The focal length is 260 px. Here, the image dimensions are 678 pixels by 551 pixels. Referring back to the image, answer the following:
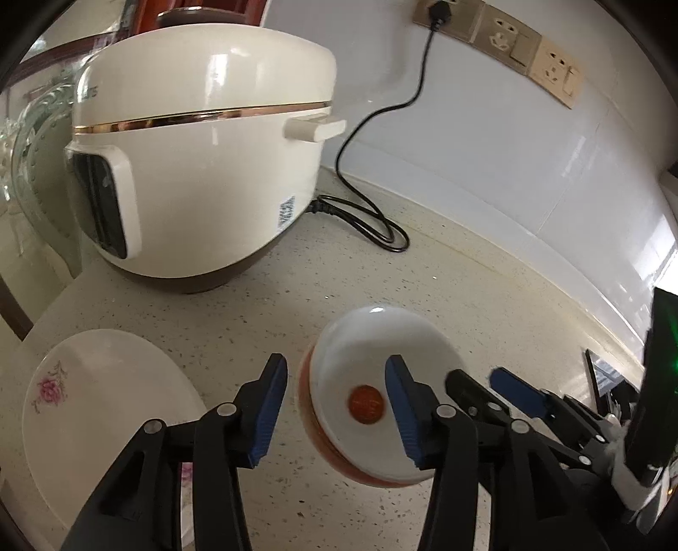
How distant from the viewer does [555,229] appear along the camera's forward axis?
0.309 meters

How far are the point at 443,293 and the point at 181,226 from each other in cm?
29.1

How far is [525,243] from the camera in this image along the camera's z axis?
347mm

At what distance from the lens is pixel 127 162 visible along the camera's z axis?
10.0cm

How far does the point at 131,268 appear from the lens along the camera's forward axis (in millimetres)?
155

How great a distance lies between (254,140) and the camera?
0.141 metres

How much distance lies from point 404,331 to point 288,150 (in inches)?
6.04

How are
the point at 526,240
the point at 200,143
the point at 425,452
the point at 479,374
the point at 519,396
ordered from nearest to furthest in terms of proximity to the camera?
the point at 425,452, the point at 200,143, the point at 519,396, the point at 479,374, the point at 526,240

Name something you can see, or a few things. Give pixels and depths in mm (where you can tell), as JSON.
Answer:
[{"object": "white bowl", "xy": [373, 352]}, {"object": "cream rice cooker", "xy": [198, 169], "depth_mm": 128}, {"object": "white plate", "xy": [98, 407]}]

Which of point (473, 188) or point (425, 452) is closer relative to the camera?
point (425, 452)

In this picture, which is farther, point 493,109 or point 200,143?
point 493,109

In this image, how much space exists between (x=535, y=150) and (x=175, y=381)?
0.484 meters

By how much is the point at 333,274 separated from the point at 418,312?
10.2 centimetres

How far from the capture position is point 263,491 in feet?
0.429

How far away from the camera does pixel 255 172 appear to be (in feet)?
0.528

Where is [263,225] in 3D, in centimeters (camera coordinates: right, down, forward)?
(-5.8, -5.3, 20.2)

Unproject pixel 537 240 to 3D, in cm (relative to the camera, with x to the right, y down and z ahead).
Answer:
(33.8, -8.4, 33.4)

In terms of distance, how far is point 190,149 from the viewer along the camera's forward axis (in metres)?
0.115
